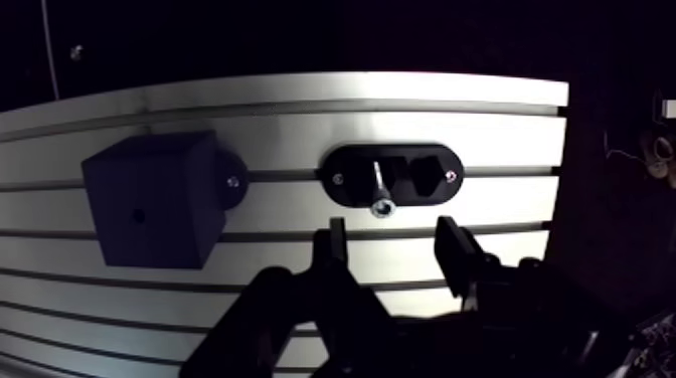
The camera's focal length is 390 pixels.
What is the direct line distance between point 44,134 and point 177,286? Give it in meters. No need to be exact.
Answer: 0.19 m.
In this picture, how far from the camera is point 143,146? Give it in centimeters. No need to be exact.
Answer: 23 cm.
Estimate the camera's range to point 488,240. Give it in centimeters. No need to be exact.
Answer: 30 cm.
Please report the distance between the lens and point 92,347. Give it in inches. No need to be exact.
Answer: 14 in.
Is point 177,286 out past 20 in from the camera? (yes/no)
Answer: No.
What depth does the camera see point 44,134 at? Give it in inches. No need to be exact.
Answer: 11 in.
